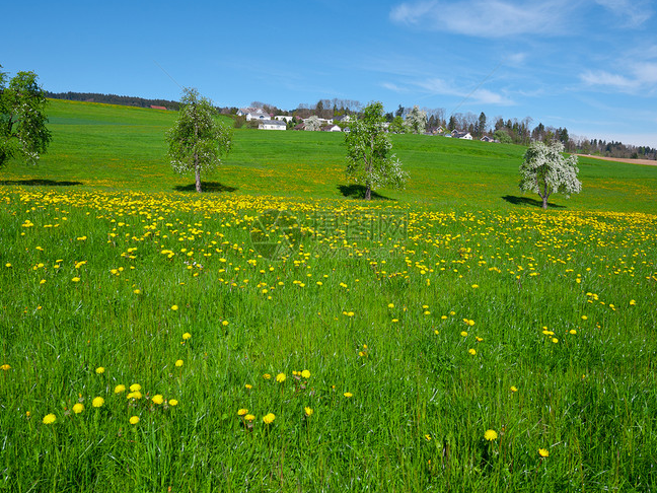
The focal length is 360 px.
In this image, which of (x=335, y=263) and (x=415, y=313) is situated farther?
(x=335, y=263)

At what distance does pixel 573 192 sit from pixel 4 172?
6165cm

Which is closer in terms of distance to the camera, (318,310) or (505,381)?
(505,381)

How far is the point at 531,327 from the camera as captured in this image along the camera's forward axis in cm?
449

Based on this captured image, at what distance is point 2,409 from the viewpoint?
247cm

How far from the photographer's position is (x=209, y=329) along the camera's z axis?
13.0ft

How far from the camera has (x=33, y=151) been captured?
2898 centimetres

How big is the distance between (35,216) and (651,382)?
399 inches

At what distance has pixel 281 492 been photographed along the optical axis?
6.73 ft

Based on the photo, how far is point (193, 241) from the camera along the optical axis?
7.26m

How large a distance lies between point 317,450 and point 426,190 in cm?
4501

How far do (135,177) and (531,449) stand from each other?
43.8 m

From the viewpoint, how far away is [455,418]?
269 centimetres

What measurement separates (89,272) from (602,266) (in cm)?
1008

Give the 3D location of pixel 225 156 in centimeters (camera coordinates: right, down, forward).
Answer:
(-1543, -1358, 5396)

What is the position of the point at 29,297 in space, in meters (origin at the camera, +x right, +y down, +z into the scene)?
(-3.53, 0.60, 4.30)

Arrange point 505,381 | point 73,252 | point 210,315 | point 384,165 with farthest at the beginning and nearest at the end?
point 384,165, point 73,252, point 210,315, point 505,381

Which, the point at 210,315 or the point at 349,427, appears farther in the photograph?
the point at 210,315

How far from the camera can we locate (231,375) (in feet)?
10.2

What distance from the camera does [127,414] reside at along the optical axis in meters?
2.54

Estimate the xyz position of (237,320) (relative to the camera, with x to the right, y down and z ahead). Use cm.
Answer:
(-103, 83, 415)

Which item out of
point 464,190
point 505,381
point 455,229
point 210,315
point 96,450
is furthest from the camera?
point 464,190

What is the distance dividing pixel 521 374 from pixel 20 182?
41202 millimetres
